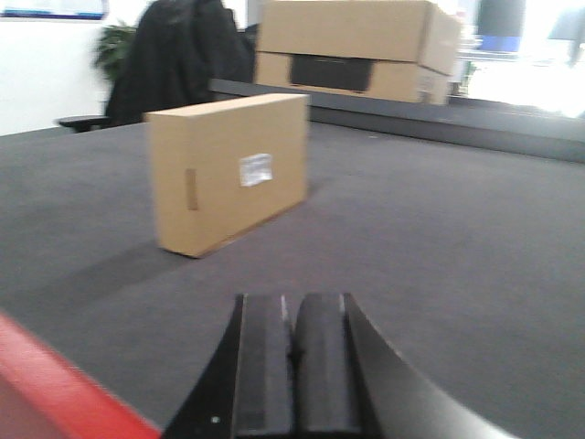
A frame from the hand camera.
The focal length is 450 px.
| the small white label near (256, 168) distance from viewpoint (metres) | 0.515 |
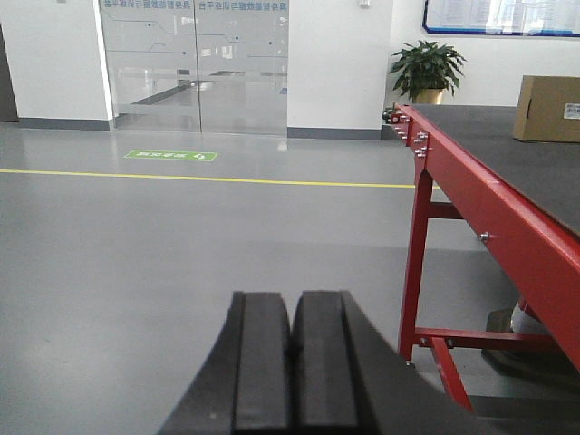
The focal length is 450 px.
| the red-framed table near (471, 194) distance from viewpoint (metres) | 0.811 |
